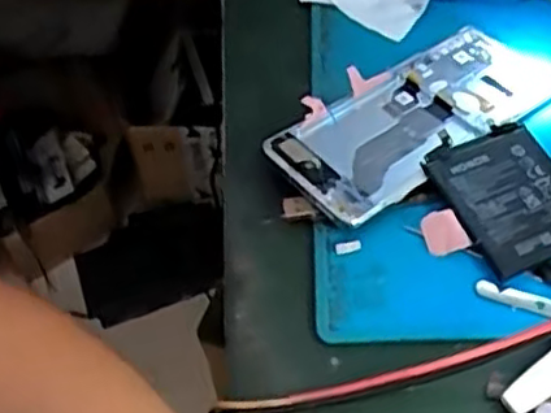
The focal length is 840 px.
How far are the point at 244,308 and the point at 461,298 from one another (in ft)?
0.33

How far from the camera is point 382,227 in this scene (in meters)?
0.41

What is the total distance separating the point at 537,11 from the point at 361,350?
0.850 feet

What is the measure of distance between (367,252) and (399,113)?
92 mm

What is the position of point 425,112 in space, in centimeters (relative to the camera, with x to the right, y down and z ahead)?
(8.2, -5.2, 45.2)

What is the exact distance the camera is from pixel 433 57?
473mm

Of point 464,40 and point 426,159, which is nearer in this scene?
point 426,159

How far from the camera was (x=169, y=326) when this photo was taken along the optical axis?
1211mm

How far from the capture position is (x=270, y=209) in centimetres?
42.2

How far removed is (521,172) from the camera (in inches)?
16.10

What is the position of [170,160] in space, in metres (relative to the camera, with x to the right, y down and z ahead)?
(-0.152, -0.067, 1.234)

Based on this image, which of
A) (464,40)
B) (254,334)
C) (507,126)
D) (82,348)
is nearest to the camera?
(82,348)

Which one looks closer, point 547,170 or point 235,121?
point 547,170

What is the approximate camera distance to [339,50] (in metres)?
0.49

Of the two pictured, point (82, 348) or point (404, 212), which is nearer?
point (82, 348)

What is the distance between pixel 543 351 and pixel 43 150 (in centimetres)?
104.6

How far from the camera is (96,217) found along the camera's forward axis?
131.2 centimetres

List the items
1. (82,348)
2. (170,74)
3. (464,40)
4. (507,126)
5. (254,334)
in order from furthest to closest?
(170,74) > (464,40) > (507,126) > (254,334) > (82,348)

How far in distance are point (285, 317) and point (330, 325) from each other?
0.02m

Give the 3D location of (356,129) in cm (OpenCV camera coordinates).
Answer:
(4.4, -4.2, 44.8)

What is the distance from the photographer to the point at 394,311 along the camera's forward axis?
38.2 centimetres

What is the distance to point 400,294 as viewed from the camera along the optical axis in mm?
387

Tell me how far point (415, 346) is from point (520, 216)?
0.09m
